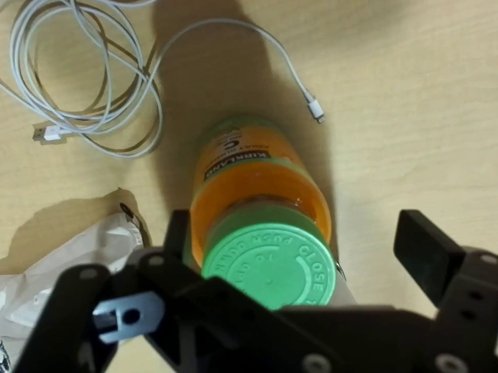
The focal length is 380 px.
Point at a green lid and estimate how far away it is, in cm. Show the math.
Position in the image: (266, 253)
Endpoints: (215, 226), (334, 284)
Apparent span = sqrt((334 - 215)^2 + (284 - 226)^2) = 132 px
Actual span: about 6.8 cm
Depth = focal length * actual span / apparent span = 380 * 6.8 / 132 = 19.6 cm
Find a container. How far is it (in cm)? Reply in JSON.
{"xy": [262, 223], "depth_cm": 18.6}
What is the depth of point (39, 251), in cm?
40.1
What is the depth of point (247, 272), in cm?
19.4
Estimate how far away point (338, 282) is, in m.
0.381
